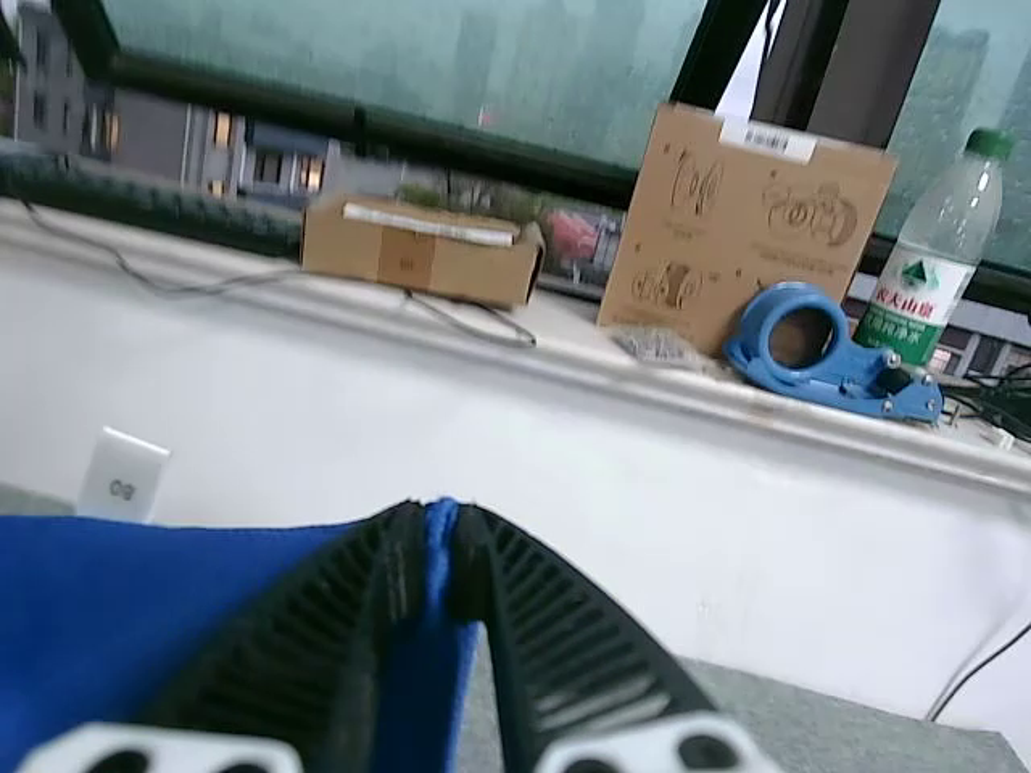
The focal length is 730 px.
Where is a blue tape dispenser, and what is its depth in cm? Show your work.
Location: (857, 379)
Edge pixels: (748, 307), (892, 418)
Span in pixels = √((892 - 748)² + (418 - 307)²) = 182 px
Actual span ≈ 14.9 cm
Depth = focal length × actual span / span in pixels = 730 × 14.9 / 182 = 59.8 cm
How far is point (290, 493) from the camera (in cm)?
66.6
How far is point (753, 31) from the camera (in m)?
0.731
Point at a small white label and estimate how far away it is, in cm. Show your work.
Location: (761, 137)
Edge pixels: (722, 128), (814, 151)
Span in pixels = √((814 - 722)² + (151 - 128)²) = 95 px
Actual span ≈ 7.5 cm
Depth = focal length × actual span / span in pixels = 730 × 7.5 / 95 = 57.6 cm
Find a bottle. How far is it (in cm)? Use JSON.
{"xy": [946, 232], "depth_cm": 60.9}
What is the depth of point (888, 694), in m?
0.677
